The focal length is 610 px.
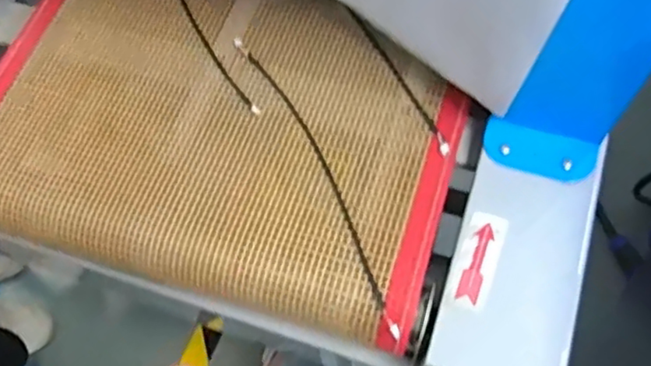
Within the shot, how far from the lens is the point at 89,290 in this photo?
1098 mm

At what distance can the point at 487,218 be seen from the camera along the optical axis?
16.78 inches

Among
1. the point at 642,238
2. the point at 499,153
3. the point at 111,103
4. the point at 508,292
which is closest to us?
the point at 508,292

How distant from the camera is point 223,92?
49.9cm

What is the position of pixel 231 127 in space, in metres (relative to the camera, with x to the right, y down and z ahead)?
(-0.075, -0.044, 0.485)

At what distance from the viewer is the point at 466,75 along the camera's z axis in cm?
44.2

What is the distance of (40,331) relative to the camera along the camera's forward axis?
92.6 centimetres

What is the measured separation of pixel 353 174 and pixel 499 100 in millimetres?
118

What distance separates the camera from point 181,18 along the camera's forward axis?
534 millimetres

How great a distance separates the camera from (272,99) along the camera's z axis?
19.47 inches

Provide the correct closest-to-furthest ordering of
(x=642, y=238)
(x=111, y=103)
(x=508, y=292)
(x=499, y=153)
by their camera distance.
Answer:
(x=508, y=292) < (x=499, y=153) < (x=111, y=103) < (x=642, y=238)

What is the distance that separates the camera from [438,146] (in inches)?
18.18

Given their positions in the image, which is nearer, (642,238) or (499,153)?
(499,153)

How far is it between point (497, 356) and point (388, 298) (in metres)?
0.079

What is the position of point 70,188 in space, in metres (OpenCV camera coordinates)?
(-0.202, 0.005, 0.483)

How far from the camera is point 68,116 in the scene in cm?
50.5

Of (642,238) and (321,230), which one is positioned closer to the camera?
(321,230)

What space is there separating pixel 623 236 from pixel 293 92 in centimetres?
74.1

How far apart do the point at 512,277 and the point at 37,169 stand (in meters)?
0.372

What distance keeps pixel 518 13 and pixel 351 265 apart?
19.8 cm

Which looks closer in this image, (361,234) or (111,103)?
(361,234)

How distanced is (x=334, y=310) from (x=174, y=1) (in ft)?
1.017

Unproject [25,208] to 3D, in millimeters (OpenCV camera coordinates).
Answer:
(-235, 20, 478)
